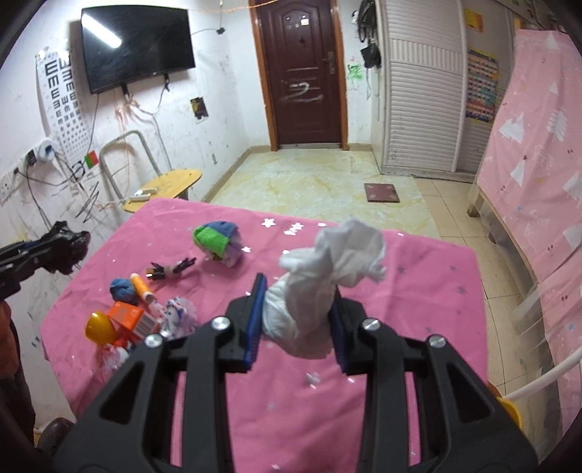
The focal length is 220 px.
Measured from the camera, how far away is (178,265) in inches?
9.22

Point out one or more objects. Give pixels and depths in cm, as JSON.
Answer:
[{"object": "white tissue wad", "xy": [320, 287], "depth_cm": 8.6}, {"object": "orange box", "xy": [129, 320], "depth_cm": 14.6}]

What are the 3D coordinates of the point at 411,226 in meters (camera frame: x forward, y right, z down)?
(1.355, 0.774, -0.021)

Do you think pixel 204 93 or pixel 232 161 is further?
pixel 232 161

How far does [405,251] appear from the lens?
0.768 ft

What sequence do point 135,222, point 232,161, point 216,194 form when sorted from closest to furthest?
point 135,222 < point 216,194 < point 232,161

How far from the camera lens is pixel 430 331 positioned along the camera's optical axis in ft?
0.532

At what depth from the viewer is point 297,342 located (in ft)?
0.301

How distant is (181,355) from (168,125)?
161.9 cm

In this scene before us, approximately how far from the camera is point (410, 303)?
7.40 inches

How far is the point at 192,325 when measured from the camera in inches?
7.11

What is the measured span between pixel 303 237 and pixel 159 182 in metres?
1.044

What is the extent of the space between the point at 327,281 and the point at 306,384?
118 millimetres

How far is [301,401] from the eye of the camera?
13.5cm

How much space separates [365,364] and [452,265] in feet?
0.700

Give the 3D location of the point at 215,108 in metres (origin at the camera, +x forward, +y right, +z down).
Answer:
(1.775, -0.744, -1.122)

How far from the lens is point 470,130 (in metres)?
1.418

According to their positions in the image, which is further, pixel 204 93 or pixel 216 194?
pixel 216 194
